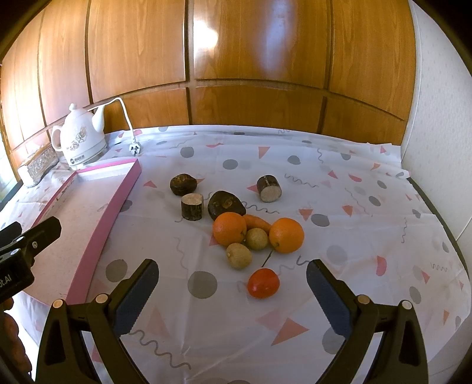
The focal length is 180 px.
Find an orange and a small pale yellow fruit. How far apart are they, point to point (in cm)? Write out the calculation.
Orange: at (286, 235), depth ≈ 18.5 cm
Small pale yellow fruit: at (239, 258), depth ≈ 17.7 cm
Gap across the image ≈ 5.4 cm
Depth gap = 18.5 - 17.7 = 0.8 cm
Straight-line distance = √(gap across the image² + depth gap²) = √(5.4² + 0.8²) = 5.5 cm
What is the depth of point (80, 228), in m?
0.210
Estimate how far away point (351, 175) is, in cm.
34.5
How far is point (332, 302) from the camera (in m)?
0.068
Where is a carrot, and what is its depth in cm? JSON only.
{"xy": [253, 221], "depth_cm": 21.9}
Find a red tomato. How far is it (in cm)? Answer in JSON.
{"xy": [264, 283], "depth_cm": 15.1}
